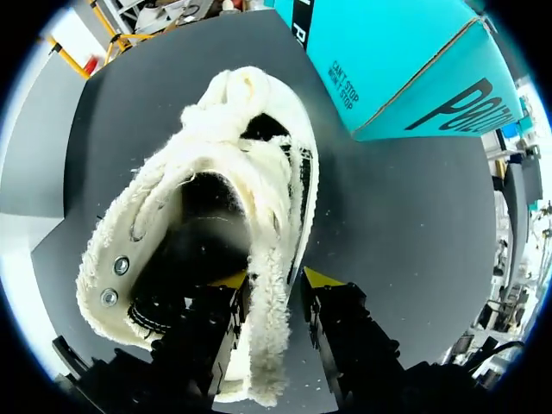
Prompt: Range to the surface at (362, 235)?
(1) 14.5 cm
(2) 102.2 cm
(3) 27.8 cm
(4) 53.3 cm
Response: 1

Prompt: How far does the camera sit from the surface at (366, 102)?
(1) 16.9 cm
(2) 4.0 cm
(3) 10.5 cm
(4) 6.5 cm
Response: 3

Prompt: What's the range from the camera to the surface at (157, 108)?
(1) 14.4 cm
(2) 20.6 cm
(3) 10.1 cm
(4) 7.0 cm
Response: 1

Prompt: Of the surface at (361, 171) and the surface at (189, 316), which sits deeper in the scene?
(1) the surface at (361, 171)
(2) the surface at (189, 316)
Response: 1

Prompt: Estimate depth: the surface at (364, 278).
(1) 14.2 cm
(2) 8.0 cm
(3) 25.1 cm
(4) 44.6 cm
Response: 1

